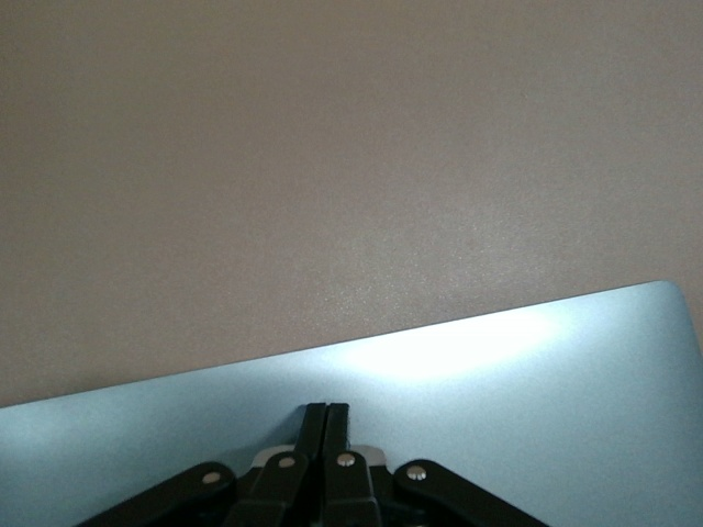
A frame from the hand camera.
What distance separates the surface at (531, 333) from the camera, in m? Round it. approx. 0.18 metres
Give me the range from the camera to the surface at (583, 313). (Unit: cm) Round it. approx. 19 centimetres
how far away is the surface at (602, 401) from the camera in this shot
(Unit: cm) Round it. approx. 18 centimetres
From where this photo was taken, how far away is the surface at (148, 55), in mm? approx. 193 millimetres
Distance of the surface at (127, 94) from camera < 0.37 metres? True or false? true
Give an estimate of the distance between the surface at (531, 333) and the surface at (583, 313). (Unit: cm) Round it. approx. 3 centimetres
